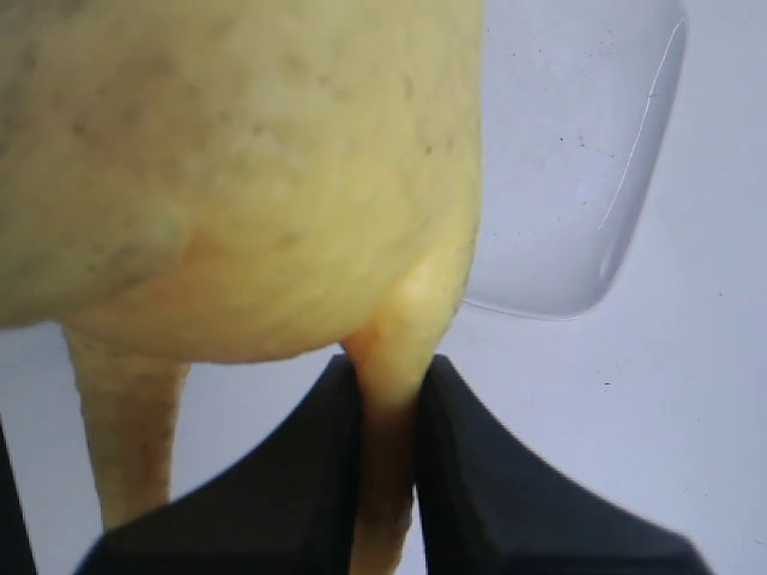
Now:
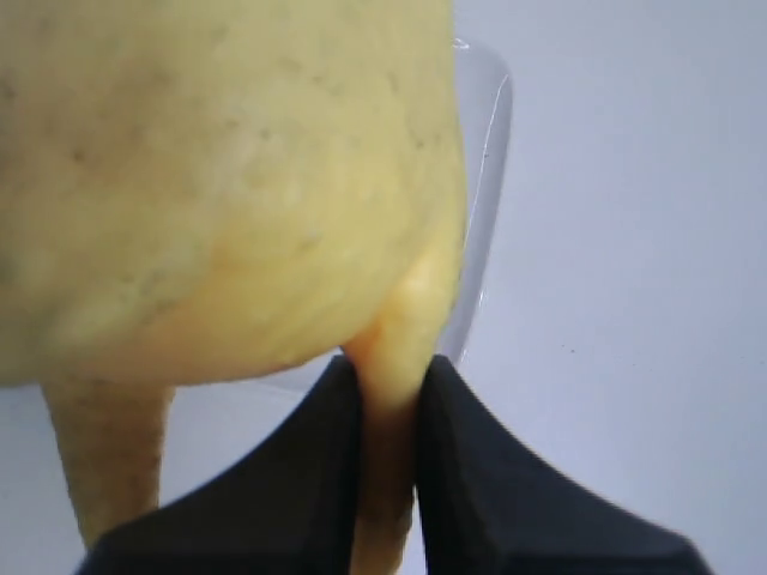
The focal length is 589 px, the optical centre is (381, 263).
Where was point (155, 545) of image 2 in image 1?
on the gripper
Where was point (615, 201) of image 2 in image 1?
out of view
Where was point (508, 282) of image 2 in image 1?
[660, 221]
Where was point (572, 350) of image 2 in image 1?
[719, 293]
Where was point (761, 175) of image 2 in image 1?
out of view
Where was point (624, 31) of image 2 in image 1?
out of view
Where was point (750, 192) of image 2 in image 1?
out of view
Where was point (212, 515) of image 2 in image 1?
on the gripper
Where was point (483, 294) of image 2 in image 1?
[634, 230]
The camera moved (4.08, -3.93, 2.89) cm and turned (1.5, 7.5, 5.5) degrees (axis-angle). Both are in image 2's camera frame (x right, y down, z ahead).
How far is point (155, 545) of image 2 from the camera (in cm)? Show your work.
Match in image 1: it moves with the camera, so can't triangulate
Estimated depth ~ 5.3 cm
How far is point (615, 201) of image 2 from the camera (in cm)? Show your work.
Match in image 1: out of view, so can't triangulate
Estimated depth ~ 36.8 cm
